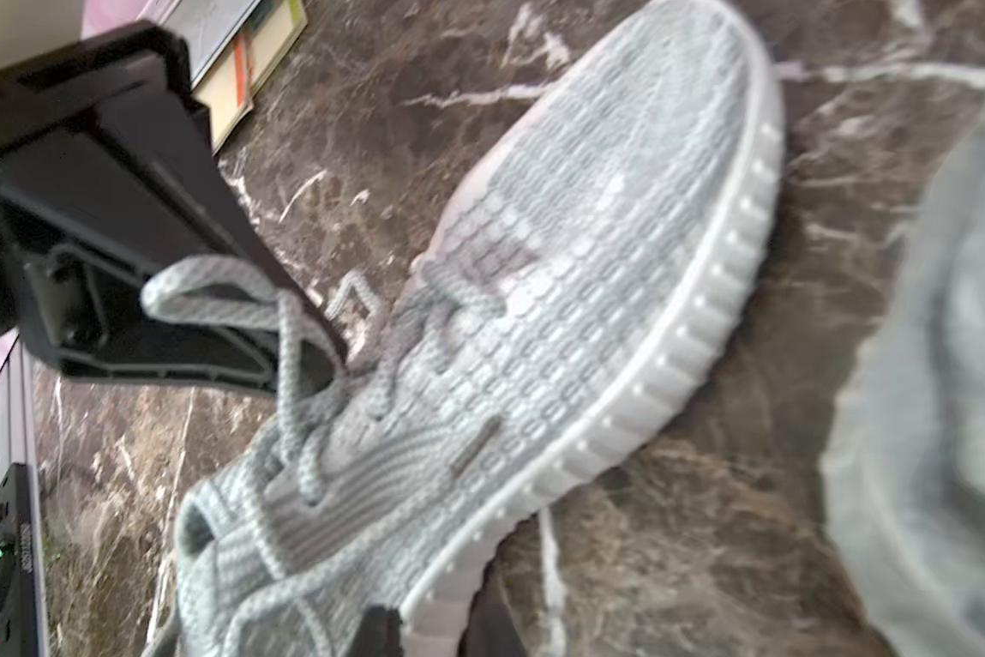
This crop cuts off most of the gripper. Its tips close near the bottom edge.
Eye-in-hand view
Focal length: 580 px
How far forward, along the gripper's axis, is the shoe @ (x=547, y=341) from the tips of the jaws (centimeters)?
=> About 6.1 centimetres
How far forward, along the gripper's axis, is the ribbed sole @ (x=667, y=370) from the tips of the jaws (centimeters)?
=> About 5.4 centimetres
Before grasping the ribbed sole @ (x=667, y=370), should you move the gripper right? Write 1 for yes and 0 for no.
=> 1
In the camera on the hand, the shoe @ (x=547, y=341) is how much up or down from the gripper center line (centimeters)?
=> Up: 1.8 centimetres
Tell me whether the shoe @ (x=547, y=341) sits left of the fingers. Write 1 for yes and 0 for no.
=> 0
